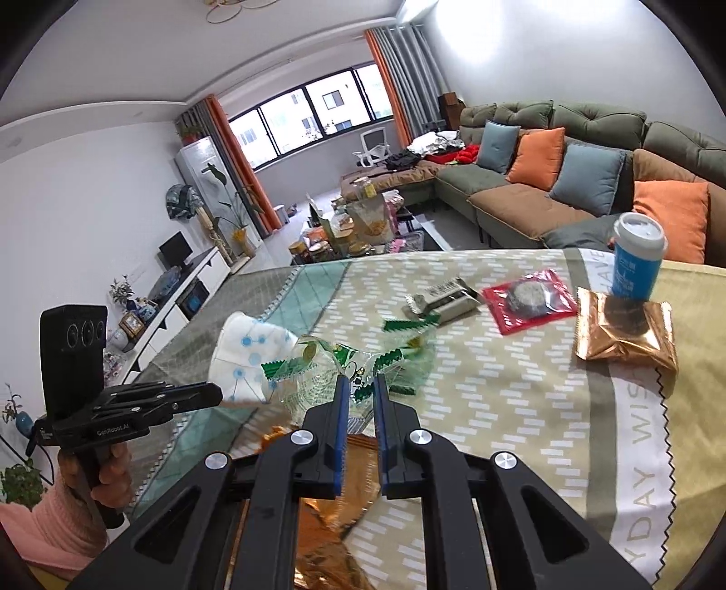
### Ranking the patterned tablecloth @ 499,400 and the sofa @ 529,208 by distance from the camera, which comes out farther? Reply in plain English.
That's the sofa.

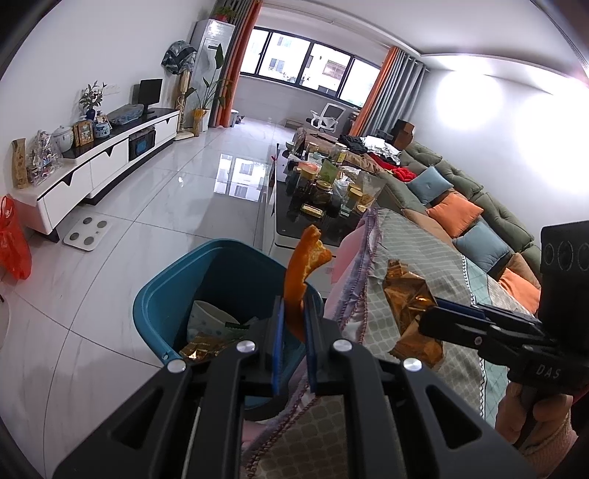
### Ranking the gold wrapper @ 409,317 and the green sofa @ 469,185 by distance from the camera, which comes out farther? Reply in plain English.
That's the green sofa.

